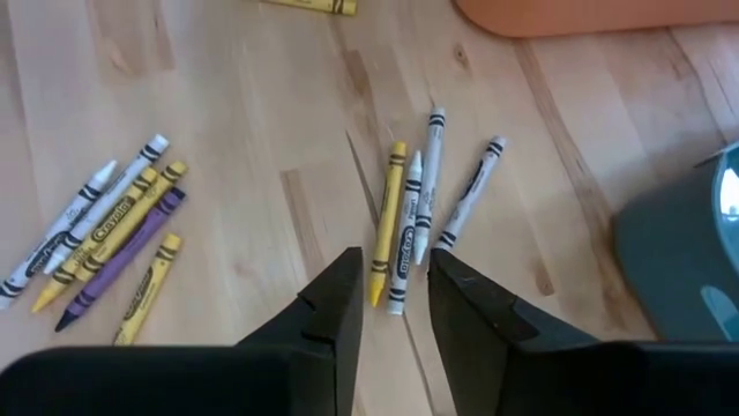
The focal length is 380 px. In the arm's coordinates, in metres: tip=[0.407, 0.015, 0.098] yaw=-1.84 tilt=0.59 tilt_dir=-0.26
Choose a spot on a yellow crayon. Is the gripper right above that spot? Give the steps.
Yellow crayon: at (381, 260)
Going straight down, the gripper lands at: (388, 281)
Error right in the image ≈ -0.003 m
Error up in the image ≈ 0.011 m
Image right, in the arm's axes = (cos(yaw), sin(yaw)) = (cos(-1.84), sin(-1.84)) = (-0.266, -0.964)
Image up, in the arm's axes = (-sin(yaw), cos(yaw)) = (0.964, -0.266)
Move = error right · image right + error up · image up = -0.003 · (-0.266, -0.964) + 0.011 · (0.964, -0.266) = (0.011, 0.000) m
Target = tip + move = (0.407, 0.015) + (0.011, 0.000) = (0.418, 0.015) m
Distance to move = √(0.011² + 0.000²) = 0.011 m
Lined up (within 0.02 m)? 0.011 < 0.02, so yes
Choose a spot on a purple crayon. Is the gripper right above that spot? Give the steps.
Purple crayon: at (168, 203)
Going straight down, the gripper lands at: (388, 281)
Error right in the image ≈ -0.120 m
Error up in the image ≈ 0.040 m
Image right, in the arm's axes = (cos(yaw), sin(yaw)) = (cos(-1.84), sin(-1.84)) = (-0.266, -0.964)
Image up, in the arm's axes = (-sin(yaw), cos(yaw)) = (0.964, -0.266)
Move = error right · image right + error up · image up = -0.120 · (-0.266, -0.964) + 0.040 · (0.964, -0.266) = (0.070, 0.105) m
Target = tip + move = (0.407, 0.015) + (0.070, 0.105) = (0.477, 0.120) m
Distance to move = √(0.070² + 0.105²) = 0.126 m
Lined up (within 0.02 m)? 0.126 ≥ 0.02, so no
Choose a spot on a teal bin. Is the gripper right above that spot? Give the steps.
Teal bin: at (676, 227)
Going straight down, the gripper lands at: (388, 281)
Error right in the image ≈ 0.125 m
Error up in the image ≈ 0.022 m
Image right, in the arm's axes = (cos(yaw), sin(yaw)) = (cos(-1.84), sin(-1.84)) = (-0.266, -0.964)
Image up, in the arm's axes = (-sin(yaw), cos(yaw)) = (0.964, -0.266)
Move = error right · image right + error up · image up = 0.125 · (-0.266, -0.964) + 0.022 · (0.964, -0.266) = (-0.012, -0.126) m
Target = tip + move = (0.407, 0.015) + (-0.012, -0.126) = (0.395, -0.111) m
Distance to move = √((-0.012)² + (-0.126)²) = 0.127 m
Lined up (within 0.02 m)? 0.127 ≥ 0.02, so no
